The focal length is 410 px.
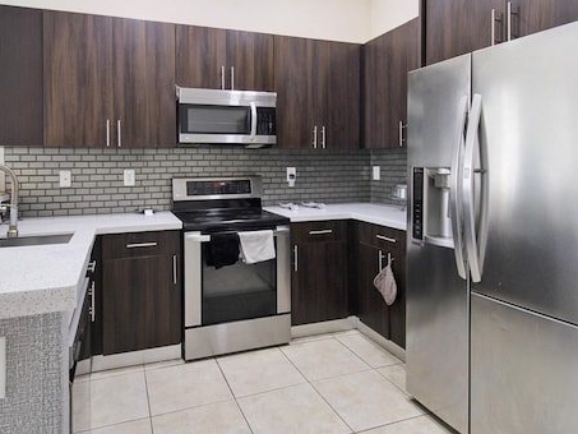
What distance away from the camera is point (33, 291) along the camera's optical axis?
0.70 meters

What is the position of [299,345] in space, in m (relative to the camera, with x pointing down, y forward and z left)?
(0.93, 3.04, -0.06)

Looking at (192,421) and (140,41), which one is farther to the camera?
(140,41)

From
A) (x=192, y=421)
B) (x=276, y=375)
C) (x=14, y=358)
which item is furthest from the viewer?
(x=276, y=375)

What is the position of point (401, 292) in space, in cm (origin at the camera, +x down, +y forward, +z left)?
(49, 276, -71)

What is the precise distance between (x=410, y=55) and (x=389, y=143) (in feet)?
2.04

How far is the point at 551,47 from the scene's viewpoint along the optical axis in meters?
1.58

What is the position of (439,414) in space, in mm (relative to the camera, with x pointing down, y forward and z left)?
(973, 2151, -735)

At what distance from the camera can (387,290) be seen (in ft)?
9.08

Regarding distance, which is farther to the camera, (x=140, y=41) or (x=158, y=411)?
(x=140, y=41)

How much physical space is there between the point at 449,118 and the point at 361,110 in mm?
1525

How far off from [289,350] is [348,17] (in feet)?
9.66

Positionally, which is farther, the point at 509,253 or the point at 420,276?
the point at 420,276

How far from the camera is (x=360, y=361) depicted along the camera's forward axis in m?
2.81

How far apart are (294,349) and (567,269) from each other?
185 cm

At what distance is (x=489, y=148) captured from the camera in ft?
5.92

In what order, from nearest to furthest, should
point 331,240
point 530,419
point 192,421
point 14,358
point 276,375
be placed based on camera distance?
point 14,358 → point 530,419 → point 192,421 → point 276,375 → point 331,240

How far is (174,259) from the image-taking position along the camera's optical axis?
8.71 ft

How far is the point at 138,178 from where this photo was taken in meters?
3.07

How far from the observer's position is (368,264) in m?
3.05

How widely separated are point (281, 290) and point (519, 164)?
1.78m

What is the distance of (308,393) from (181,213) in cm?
154

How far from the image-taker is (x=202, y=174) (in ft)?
10.8
